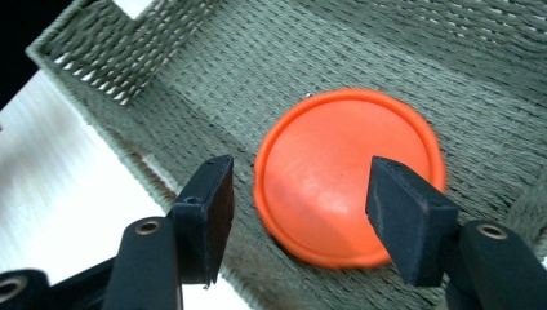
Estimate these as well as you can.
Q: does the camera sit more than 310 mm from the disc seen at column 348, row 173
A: no
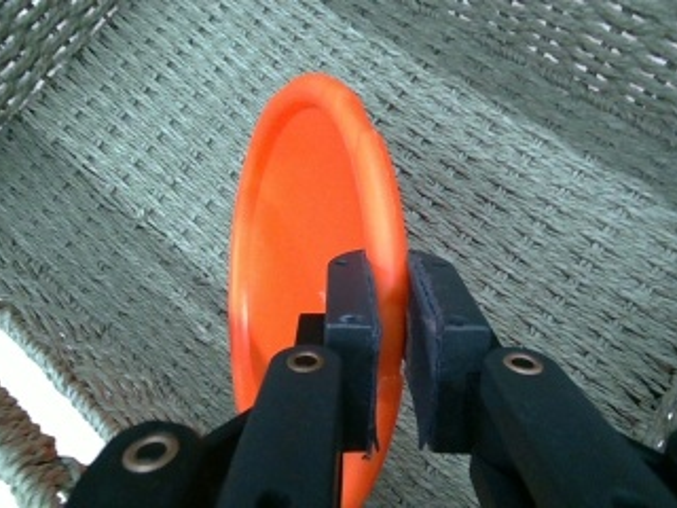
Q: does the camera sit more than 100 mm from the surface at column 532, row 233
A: yes
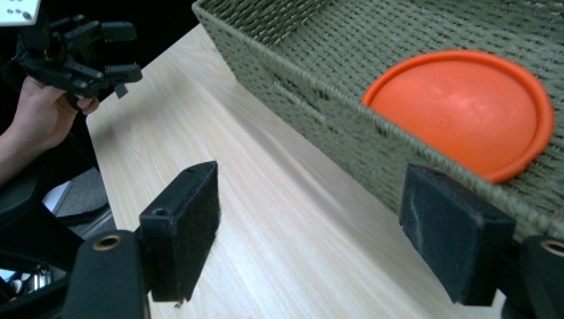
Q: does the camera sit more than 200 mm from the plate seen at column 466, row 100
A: yes
